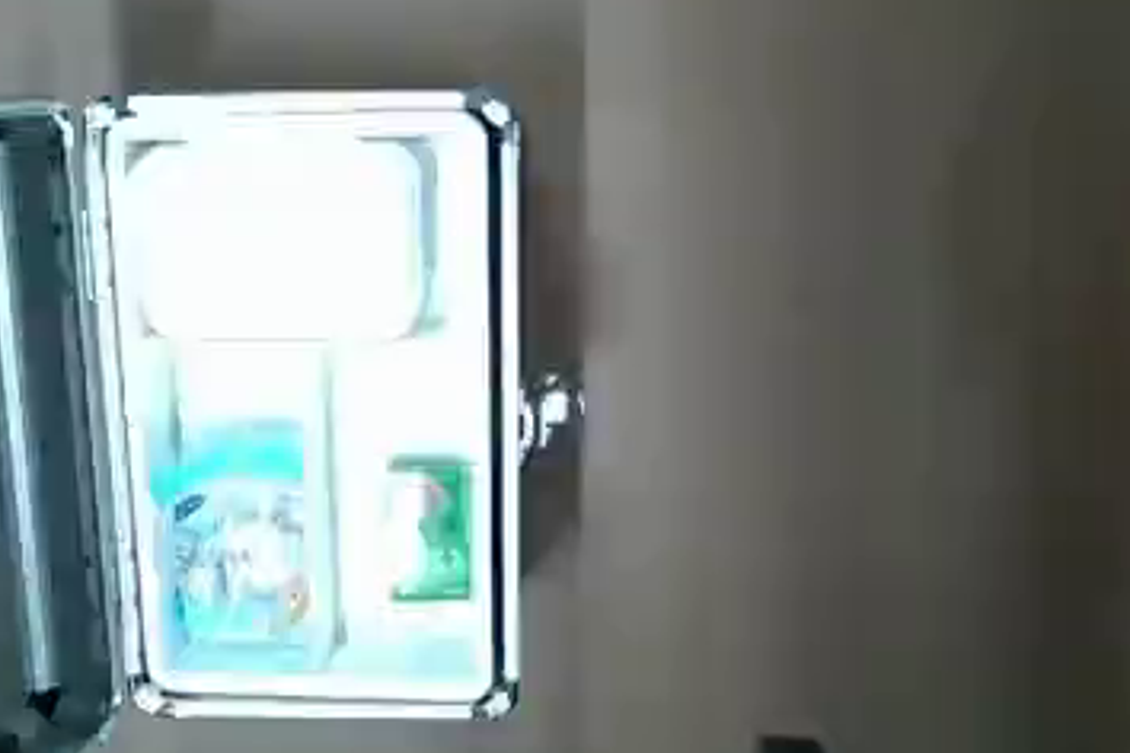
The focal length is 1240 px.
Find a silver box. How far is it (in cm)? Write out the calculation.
Location: (97, 403)
Opposite edges: (68, 108), (177, 715)
Apparent span = sqrt((177 - 68)^2 + (715 - 108)^2) = 617 px
Actual span ≈ 25.1 cm
Depth = focal length * actual span / apparent span = 1240 * 25.1 / 617 = 50.4 cm
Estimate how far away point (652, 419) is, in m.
0.596
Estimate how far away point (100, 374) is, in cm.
49.1
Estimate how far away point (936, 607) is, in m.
0.613
